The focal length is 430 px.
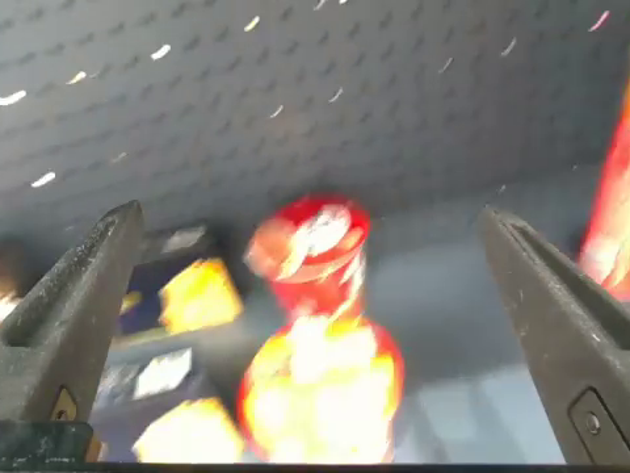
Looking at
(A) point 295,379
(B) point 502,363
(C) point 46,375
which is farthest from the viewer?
(B) point 502,363

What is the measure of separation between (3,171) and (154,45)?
7.05 inches

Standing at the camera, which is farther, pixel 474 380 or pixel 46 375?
pixel 474 380

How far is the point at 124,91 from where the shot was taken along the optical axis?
0.337 metres

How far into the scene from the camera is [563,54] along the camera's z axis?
15.73 inches

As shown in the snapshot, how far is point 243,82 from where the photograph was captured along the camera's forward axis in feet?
1.168

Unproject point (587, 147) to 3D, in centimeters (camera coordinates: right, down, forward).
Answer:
(27.9, -9.1, 46.9)

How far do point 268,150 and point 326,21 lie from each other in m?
0.118

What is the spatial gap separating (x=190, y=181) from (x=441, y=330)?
27.0 centimetres

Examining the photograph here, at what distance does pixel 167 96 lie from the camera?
0.348m

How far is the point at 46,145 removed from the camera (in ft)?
1.148

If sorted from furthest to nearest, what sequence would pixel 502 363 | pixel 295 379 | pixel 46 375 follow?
pixel 502 363, pixel 295 379, pixel 46 375

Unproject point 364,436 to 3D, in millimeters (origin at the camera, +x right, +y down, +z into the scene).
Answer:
(26, 106, 229)

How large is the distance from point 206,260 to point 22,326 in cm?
34.7

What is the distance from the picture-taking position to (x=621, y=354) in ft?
0.233

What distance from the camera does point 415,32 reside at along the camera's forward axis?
1.187 feet

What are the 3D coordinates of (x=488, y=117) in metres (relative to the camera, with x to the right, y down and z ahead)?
(0.164, -0.112, 0.425)

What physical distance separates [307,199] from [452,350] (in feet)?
0.610

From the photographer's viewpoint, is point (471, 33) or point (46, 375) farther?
point (471, 33)

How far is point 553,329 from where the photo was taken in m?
0.083

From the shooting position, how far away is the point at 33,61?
310 mm

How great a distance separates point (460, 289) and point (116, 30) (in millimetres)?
375

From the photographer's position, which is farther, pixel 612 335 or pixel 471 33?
pixel 471 33
